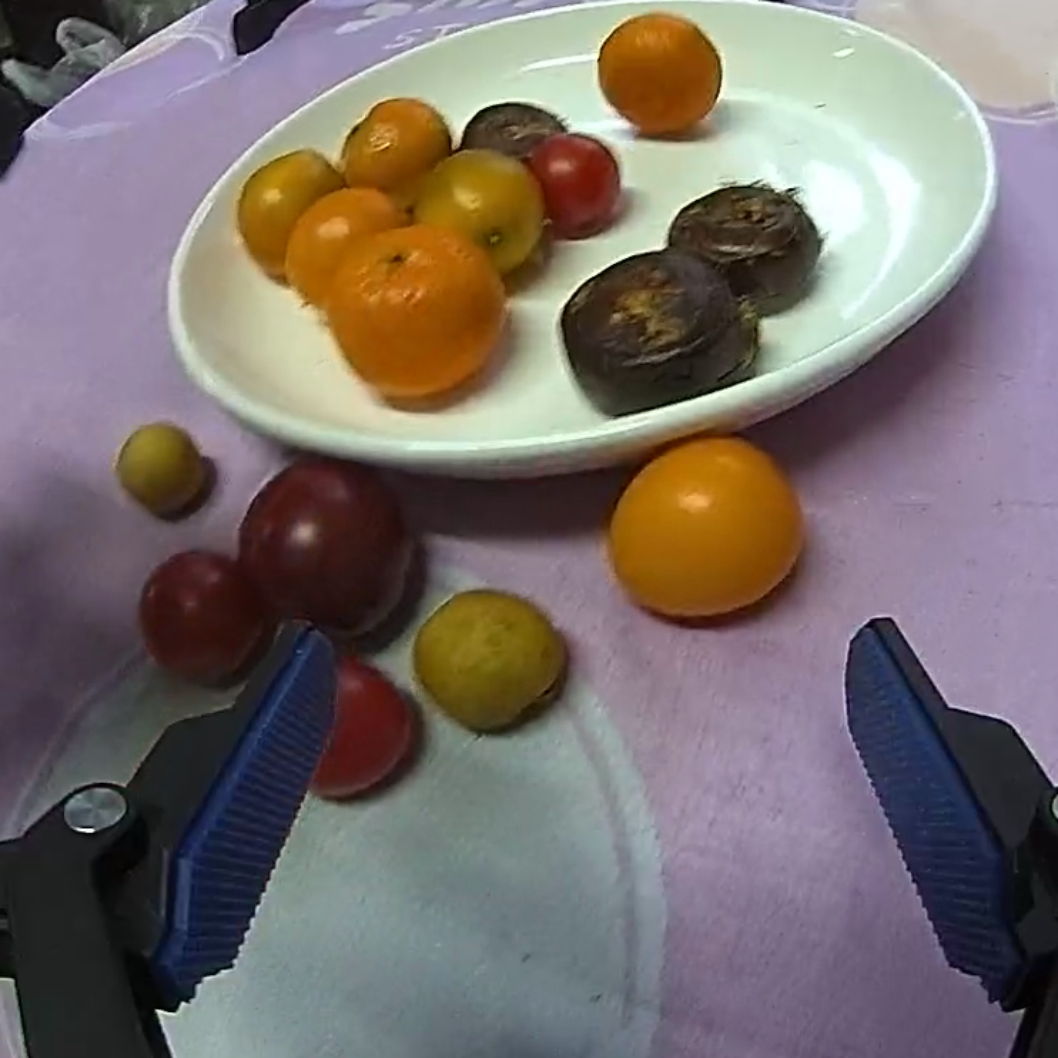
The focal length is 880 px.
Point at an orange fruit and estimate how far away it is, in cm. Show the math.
Pixel: (703, 539)
Edge pixels: (615, 575), (791, 487)
Size in pixels = sqrt((791 - 615)**2 + (575 - 487)**2) = 197 px
Physical size ~ 3.9 cm
Depth = focal length * physical size / size in pixels = 880 * 3.9 / 197 = 17.4 cm
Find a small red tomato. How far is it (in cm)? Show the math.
Pixel: (576, 171)
Edge pixels: (562, 134), (597, 232)
Size in pixels = sqrt((597 - 562)**2 + (232 - 134)**2) = 104 px
Physical size ~ 3.2 cm
Depth = focal length * physical size / size in pixels = 880 * 3.2 / 104 = 27.1 cm
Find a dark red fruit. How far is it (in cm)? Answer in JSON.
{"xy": [322, 532], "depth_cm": 17.1}
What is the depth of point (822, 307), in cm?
22.9
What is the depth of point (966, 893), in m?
0.071
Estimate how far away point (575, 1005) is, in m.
0.126
